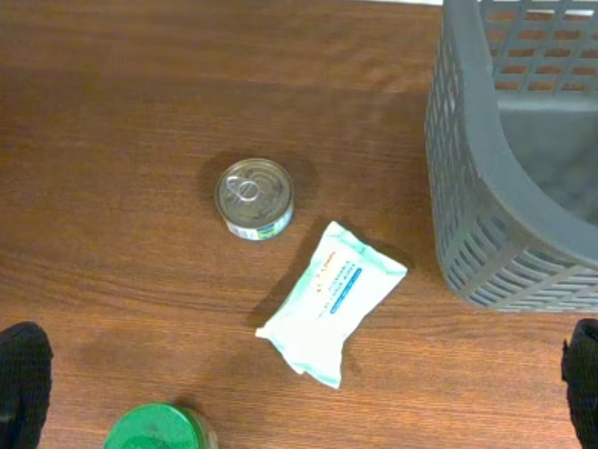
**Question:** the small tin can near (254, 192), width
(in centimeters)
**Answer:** I'd say 7.4cm.

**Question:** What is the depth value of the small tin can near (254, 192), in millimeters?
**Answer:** That's 483mm.

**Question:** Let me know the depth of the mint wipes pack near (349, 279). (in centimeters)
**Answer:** Around 44.9cm.

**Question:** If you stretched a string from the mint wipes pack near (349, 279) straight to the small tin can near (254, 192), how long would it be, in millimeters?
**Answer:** Estimated: 123mm.

